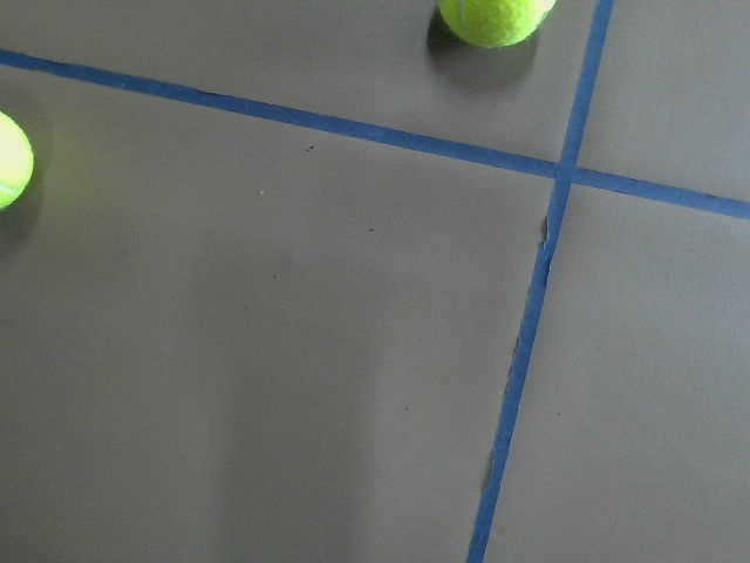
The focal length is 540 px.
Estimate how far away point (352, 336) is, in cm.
34.5
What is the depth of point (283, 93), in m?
0.346
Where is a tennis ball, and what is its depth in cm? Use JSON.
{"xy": [488, 24], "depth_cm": 29.8}
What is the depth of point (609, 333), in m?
0.336
